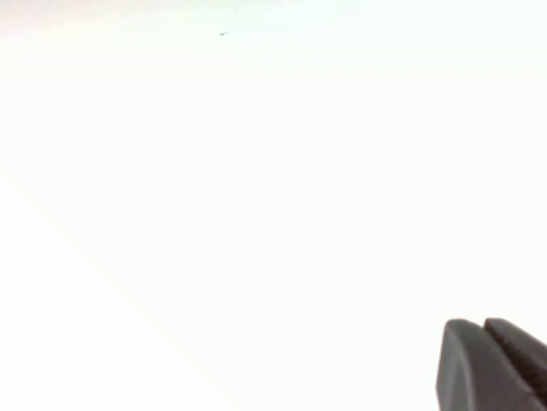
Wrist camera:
Can you tell how far the spot at (546, 214) is from the camera, in cm?

Approx. 31.9 cm

Less than 5 cm between the lens and the spot at (494, 393)? True or false?

False

Which of the two, the spot at (538, 321) or the spot at (494, 391), is further from the camera?

The spot at (538, 321)

What is the depth value of the spot at (476, 331), in cm?

Approx. 10.6 cm

Any idea how far the spot at (476, 331) is from the spot at (546, 214), in cm?

Approx. 24.7 cm

Find the depth of the spot at (446, 370). (in cm)

Approx. 11.2 cm

In this picture, how far from the camera is the spot at (451, 359), in cm?

Approx. 10.9 cm

